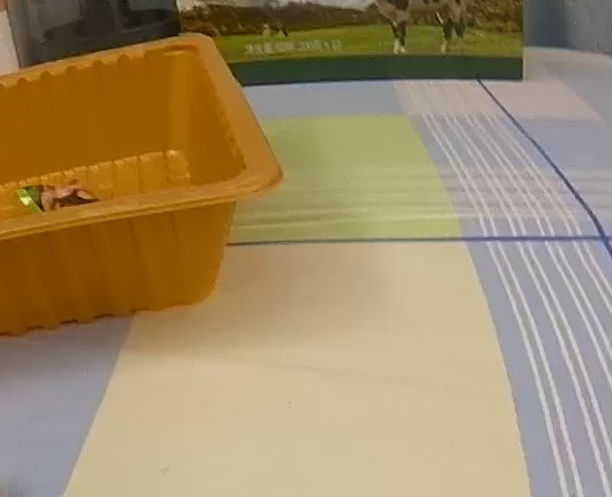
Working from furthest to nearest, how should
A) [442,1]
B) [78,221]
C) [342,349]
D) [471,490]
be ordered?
[442,1], [342,349], [78,221], [471,490]

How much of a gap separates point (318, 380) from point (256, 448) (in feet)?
0.13

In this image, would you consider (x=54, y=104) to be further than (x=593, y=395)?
Yes

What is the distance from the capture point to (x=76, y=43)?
53.9 centimetres

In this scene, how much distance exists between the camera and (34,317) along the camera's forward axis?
0.916ft

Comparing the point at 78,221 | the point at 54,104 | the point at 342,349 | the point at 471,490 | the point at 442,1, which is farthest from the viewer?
the point at 442,1

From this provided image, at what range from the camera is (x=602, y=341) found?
26.8cm

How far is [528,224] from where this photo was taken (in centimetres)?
34.9

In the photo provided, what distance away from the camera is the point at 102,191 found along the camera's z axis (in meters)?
0.40

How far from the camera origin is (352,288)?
0.998 ft

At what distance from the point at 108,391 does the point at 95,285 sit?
0.05 m

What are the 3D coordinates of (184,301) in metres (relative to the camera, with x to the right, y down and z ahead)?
(-0.051, 0.022, 0.295)

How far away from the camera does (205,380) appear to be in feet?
0.83

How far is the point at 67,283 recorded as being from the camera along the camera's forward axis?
0.886 feet

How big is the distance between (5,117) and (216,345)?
0.749 feet

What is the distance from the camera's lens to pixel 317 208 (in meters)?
0.37

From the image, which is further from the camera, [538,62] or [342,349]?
[538,62]

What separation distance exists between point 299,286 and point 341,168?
0.413 feet

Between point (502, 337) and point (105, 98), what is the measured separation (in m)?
0.27

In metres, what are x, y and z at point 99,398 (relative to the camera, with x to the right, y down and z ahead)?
(-0.075, 0.054, 0.247)

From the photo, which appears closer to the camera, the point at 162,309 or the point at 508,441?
the point at 508,441

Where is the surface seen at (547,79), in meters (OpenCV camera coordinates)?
(0.210, -0.153, 0.581)

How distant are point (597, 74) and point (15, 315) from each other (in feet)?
1.79
